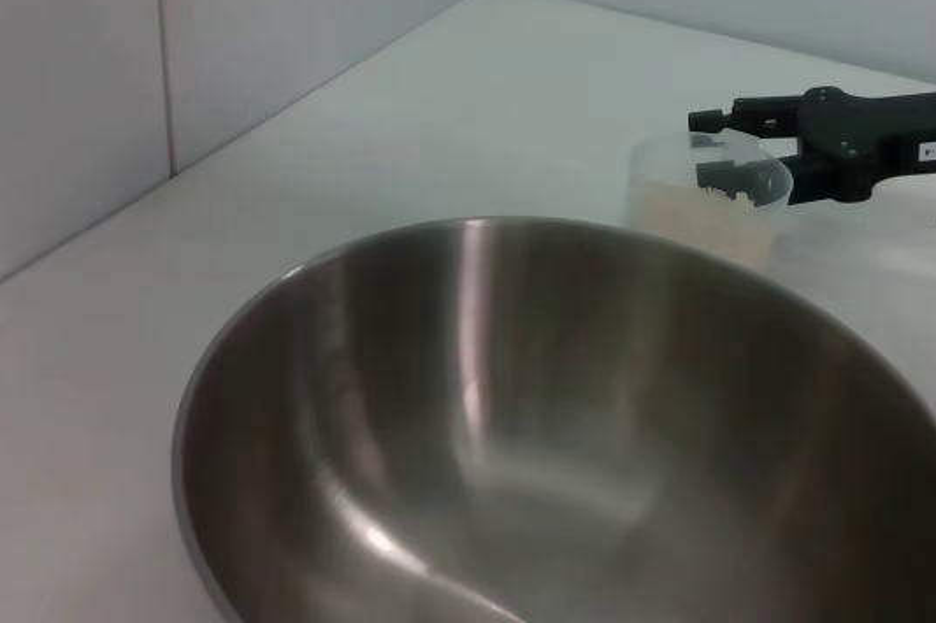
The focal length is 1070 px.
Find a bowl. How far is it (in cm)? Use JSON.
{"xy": [469, 420], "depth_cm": 40.4}
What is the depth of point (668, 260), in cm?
39.7
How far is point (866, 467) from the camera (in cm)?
33.6
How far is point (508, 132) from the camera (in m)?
0.651
